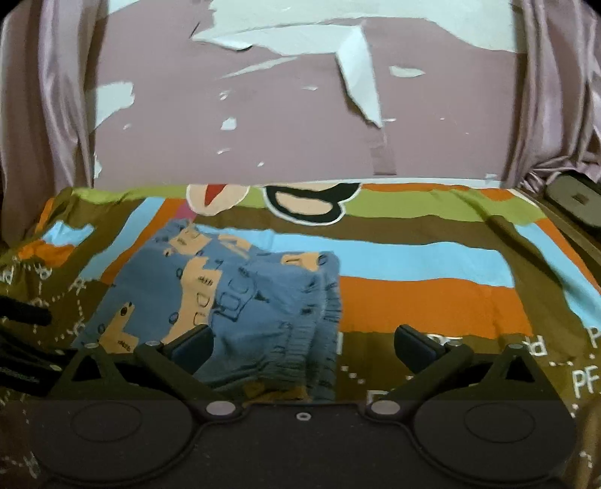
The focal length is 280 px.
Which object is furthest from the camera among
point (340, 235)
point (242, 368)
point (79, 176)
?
point (79, 176)

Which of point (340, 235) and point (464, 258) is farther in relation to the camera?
point (340, 235)

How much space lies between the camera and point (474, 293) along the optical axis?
243 millimetres

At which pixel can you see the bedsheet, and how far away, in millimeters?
(432, 293), 248 millimeters

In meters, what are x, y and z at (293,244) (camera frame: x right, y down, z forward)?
(-0.012, -0.016, 0.325)

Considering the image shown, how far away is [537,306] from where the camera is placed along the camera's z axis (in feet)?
0.707

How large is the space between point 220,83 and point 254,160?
0.539ft

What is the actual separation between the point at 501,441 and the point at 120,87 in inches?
26.20

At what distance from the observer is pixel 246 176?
20.48 inches

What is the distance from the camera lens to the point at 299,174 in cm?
52.1

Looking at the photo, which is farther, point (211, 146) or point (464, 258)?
point (211, 146)

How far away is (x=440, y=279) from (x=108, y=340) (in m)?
0.313

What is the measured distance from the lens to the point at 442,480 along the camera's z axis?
3.3cm

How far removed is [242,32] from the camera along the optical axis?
370mm

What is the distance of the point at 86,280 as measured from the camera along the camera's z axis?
0.276 metres

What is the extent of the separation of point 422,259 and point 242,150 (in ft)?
1.239

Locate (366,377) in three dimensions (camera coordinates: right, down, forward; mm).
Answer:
(45, 84, 186)

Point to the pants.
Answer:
(233,301)

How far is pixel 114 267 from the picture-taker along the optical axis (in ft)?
0.971
